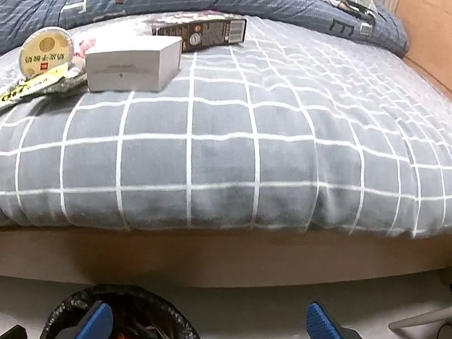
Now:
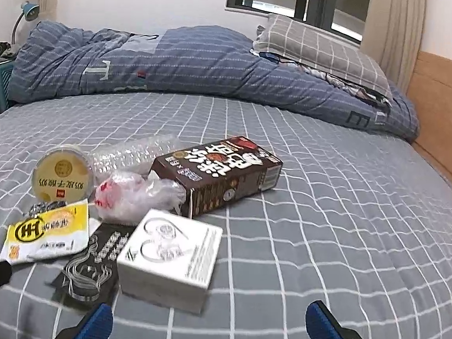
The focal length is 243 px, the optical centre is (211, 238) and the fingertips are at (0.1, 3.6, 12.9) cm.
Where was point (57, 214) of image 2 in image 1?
[40, 77]
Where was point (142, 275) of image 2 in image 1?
[105, 57]
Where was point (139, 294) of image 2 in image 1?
[104, 87]
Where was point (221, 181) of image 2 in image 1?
[185, 25]
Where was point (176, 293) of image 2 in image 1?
[136, 68]
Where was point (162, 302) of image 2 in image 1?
[124, 88]
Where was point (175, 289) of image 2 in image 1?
[135, 63]
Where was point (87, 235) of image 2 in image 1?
[65, 76]
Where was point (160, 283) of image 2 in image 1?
[121, 61]
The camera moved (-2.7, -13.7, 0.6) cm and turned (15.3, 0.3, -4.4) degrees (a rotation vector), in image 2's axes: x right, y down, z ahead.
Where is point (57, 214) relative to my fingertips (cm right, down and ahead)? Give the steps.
In image 1: (40, 77)
Lens distortion: too large to triangulate
Depth by eye: about 24.5 cm
Right of the camera: about -18.2 cm
Down from the camera: about -2.8 cm
Offset = (right, down, depth) - fingertips = (-18.2, -2.8, 24.5) - (0.1, 3.6, 12.9) = (-18.3, -6.4, 11.6) cm
Between the fingers? no
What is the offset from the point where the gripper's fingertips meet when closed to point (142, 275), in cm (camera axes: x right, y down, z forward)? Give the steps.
In image 1: (105, 57)
Lens distortion: too large to triangulate
Depth by eye: about 17.0 cm
Right of the camera: about -5.0 cm
Down from the camera: about 2.7 cm
Offset = (right, down, depth) - fingertips = (-5.0, 2.7, 17.0) - (0.1, 3.6, 12.9) = (-5.1, -0.9, 4.1) cm
Between the fingers? no
